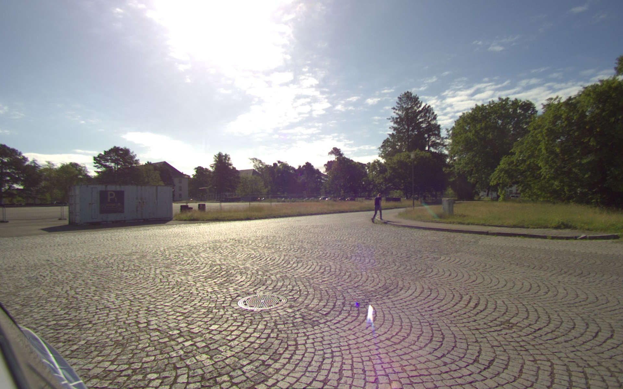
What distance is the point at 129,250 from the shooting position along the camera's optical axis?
31.7 ft

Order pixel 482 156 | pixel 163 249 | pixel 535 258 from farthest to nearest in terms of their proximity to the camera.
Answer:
pixel 482 156, pixel 163 249, pixel 535 258

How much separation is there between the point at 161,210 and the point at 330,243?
18.0 m

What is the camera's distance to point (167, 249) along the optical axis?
9797mm

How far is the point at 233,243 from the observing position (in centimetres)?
1075

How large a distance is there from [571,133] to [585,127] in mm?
1262

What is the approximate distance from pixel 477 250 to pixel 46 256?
470 inches

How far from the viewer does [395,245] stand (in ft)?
32.3

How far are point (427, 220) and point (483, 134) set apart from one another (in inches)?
1805

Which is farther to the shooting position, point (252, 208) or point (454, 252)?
point (252, 208)

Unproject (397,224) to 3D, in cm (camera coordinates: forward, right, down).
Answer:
(1825, 509, 171)

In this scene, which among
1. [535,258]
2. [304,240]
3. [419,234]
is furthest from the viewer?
[419,234]

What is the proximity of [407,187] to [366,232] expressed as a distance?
56.3 metres

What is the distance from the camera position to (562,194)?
2991cm

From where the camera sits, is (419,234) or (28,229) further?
(28,229)

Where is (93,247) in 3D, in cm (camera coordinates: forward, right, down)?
(1072, -707, 173)

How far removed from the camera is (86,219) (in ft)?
67.4

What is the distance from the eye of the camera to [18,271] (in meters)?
6.96

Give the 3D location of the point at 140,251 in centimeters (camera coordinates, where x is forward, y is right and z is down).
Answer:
(956, -490, 168)

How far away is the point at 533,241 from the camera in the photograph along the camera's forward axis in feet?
33.9

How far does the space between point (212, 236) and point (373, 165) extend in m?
66.0

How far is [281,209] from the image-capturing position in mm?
35992

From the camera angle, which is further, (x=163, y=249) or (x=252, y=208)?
(x=252, y=208)
